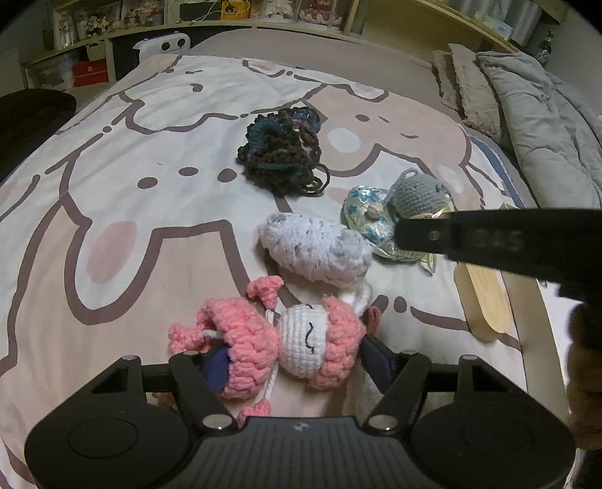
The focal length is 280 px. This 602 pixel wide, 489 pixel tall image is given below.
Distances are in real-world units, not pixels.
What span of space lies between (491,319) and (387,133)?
315 millimetres

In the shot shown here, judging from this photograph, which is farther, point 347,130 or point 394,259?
point 347,130

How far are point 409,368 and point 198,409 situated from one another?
7.0cm

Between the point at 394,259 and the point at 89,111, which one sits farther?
the point at 89,111

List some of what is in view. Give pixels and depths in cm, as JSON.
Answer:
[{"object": "wooden paddle", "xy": [485, 301], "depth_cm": 22.2}, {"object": "cartoon bedspread", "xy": [131, 150], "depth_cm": 25.4}]

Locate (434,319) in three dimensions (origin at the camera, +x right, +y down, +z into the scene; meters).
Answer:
(0.116, 0.040, 0.222)

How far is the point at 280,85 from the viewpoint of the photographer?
41.2 cm

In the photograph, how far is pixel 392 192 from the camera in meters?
0.246

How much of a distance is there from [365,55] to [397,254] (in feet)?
2.742

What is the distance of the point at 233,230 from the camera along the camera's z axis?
0.736 ft

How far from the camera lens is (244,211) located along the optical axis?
9.40 inches

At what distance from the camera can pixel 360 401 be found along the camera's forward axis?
0.510ft

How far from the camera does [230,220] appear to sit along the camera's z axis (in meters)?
0.229

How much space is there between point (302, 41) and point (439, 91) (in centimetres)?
46.3

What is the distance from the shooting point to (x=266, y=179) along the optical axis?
25.9 centimetres

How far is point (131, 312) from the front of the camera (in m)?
0.165

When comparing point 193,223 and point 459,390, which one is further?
point 193,223

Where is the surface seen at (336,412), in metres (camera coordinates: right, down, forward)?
(0.023, 0.088, 0.163)
